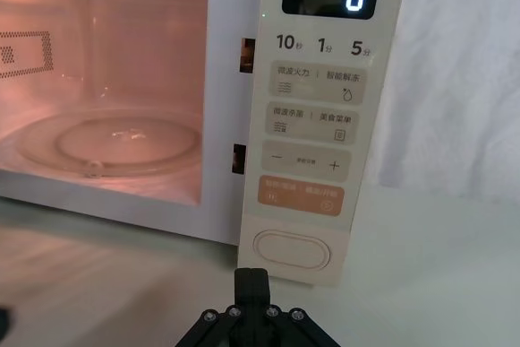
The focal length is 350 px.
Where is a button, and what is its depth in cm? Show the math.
Pixel: (282, 247)
Edge pixels: (253, 242), (330, 257)
Apparent span = √((330 - 253)² + (257 - 242)²) = 78 px
True span ≈ 5.7 cm
Depth = focal length · true span / apparent span = 350 · 5.7 / 78 = 25.6 cm
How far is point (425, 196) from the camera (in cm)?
45.6
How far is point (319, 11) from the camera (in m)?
0.202
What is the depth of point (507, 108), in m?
0.478
